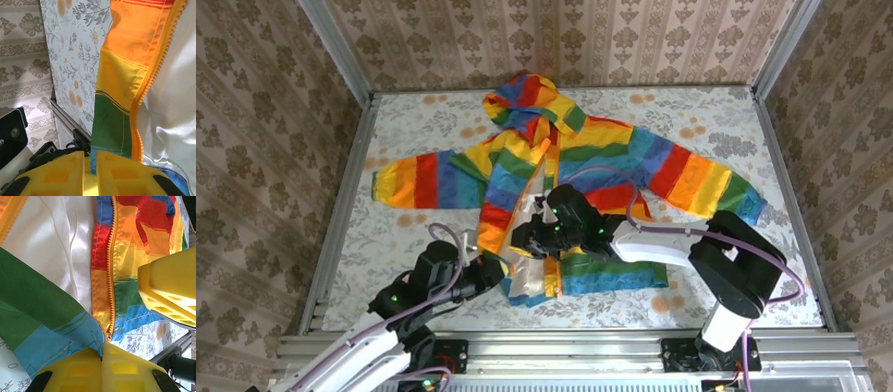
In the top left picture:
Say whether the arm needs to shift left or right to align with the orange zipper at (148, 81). It's right for the orange zipper at (148, 81).
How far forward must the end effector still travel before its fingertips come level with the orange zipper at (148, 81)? About 77 mm.
